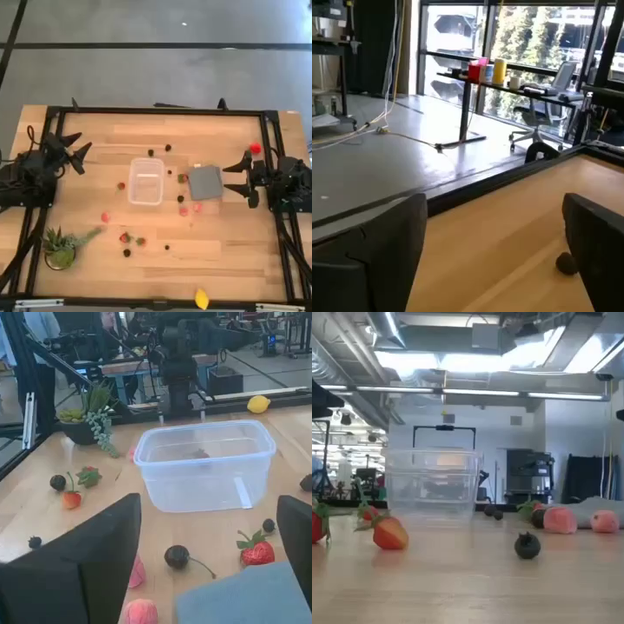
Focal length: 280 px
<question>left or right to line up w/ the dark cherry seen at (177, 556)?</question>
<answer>For the dark cherry seen at (177, 556), it's left.</answer>
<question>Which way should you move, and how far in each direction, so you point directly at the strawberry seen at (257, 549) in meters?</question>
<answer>The move is 0.058 m right and 0.110 m down.</answer>
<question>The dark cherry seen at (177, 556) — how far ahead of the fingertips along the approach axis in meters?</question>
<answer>The dark cherry seen at (177, 556) is 0.137 m ahead.</answer>
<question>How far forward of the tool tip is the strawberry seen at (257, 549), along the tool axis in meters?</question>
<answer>0.126 m in the pointing direction.</answer>
